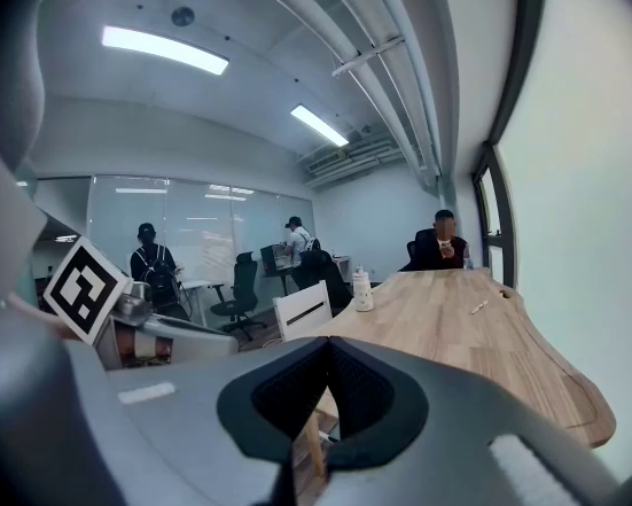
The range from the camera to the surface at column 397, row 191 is 3.19 metres.
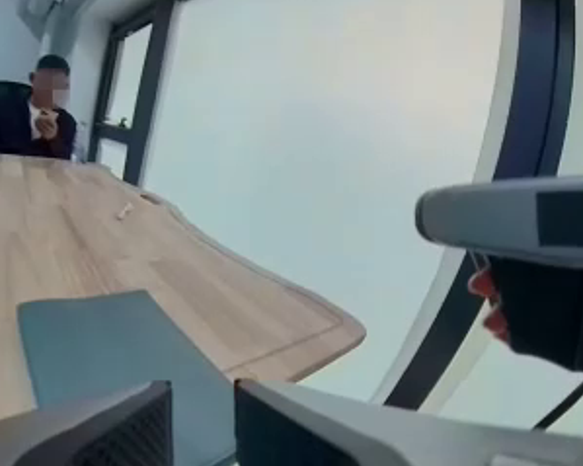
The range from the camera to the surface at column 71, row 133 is 1.10 metres.
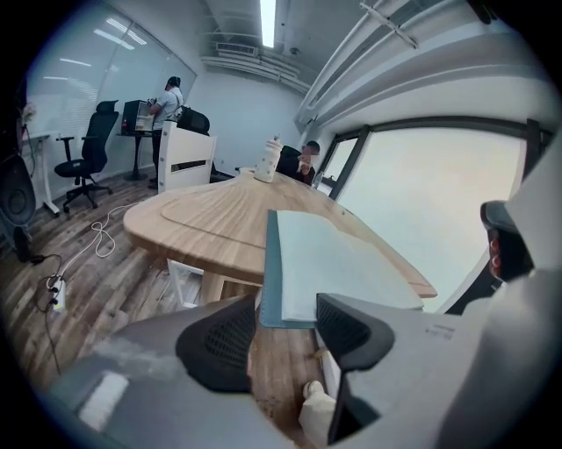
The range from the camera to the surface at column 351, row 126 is 1.45 metres.
